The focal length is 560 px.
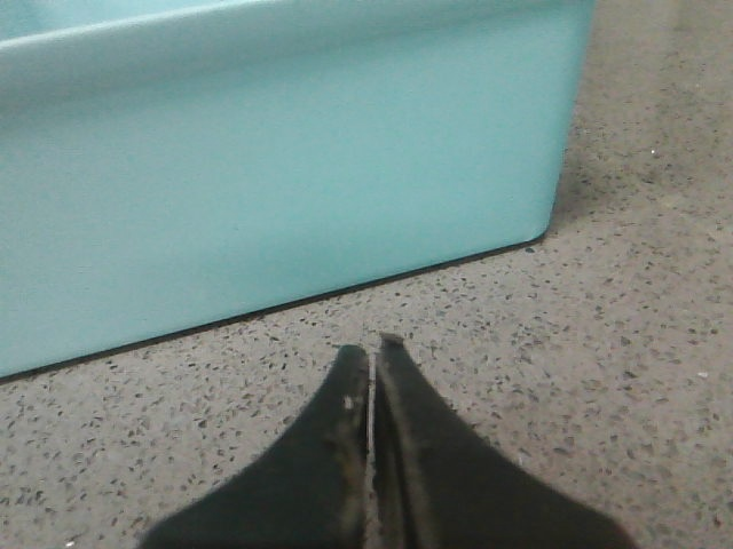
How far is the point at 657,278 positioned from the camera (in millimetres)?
196

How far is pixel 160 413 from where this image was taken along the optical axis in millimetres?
167

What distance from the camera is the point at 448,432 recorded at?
7.8 centimetres

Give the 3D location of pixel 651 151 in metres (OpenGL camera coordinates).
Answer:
(0.132, 0.046, -0.264)

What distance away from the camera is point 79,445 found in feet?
0.528

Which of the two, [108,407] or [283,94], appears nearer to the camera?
[283,94]

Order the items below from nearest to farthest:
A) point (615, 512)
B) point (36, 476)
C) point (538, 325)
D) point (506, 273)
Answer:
point (615, 512), point (36, 476), point (538, 325), point (506, 273)

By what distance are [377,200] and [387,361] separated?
0.270ft

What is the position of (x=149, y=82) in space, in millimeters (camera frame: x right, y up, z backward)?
(-53, 41, -138)

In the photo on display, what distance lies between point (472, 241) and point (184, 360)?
105mm

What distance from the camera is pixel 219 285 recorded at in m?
0.181

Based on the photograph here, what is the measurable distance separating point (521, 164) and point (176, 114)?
10.6 cm

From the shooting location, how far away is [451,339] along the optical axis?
18.1 cm

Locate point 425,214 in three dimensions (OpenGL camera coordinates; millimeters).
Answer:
(19, 12, -185)

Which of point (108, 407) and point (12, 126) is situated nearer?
point (12, 126)

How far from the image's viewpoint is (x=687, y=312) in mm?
182

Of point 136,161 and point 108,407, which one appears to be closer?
point 136,161

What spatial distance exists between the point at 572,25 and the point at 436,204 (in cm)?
6.4

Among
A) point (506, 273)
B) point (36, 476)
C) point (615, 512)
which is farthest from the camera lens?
point (506, 273)

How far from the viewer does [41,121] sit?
13.7cm

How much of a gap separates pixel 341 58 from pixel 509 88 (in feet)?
0.168

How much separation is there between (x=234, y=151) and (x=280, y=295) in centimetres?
5.6

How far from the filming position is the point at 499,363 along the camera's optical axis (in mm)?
171
